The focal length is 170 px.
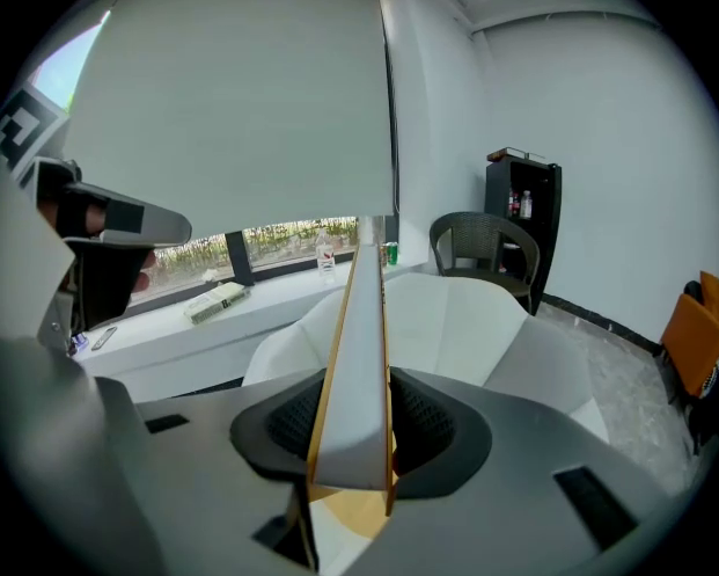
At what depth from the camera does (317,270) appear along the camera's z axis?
0.908 metres

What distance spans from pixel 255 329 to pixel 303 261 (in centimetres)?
44.8

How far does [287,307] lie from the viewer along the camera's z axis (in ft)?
2.021

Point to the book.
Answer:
(354, 335)

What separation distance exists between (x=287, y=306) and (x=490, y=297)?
26.64 inches

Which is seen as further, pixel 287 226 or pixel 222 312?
pixel 287 226

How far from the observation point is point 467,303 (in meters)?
0.478

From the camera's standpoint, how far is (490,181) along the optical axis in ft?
3.185

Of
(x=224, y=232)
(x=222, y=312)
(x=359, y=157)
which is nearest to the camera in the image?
(x=222, y=312)

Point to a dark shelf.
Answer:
(520, 209)

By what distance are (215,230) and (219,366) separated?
1.792ft

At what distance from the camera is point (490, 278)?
2.507 feet

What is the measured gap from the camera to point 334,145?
71.2cm

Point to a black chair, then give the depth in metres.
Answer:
(483, 249), 0.863 metres

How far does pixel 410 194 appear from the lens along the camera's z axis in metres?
0.934

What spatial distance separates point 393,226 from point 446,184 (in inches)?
16.74

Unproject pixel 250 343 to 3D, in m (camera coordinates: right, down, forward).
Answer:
(-0.418, 0.216, 0.595)

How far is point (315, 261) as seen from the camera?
93.5cm

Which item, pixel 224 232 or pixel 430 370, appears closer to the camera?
pixel 430 370

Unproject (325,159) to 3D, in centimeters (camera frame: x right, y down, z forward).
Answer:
(-16.4, -62.4, 72.1)

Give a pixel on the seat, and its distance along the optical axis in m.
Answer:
(454, 313), 0.484 m
